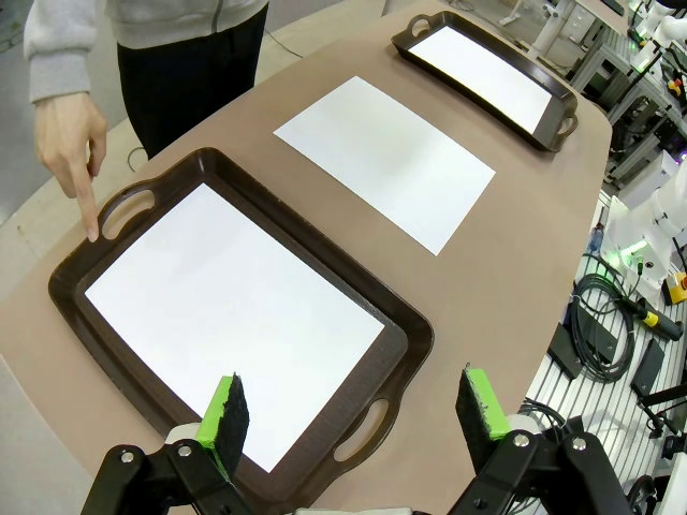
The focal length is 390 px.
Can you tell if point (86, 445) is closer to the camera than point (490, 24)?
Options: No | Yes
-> Yes
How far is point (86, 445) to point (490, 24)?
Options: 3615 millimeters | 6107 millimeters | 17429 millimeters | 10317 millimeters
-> 3615 millimeters
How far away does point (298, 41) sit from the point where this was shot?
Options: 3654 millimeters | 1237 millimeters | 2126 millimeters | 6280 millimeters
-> 2126 millimeters
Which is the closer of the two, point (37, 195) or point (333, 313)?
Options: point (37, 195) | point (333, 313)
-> point (333, 313)
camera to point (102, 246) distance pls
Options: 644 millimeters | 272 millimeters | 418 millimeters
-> 418 millimeters
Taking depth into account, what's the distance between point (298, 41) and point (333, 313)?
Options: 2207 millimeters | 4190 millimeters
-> 2207 millimeters
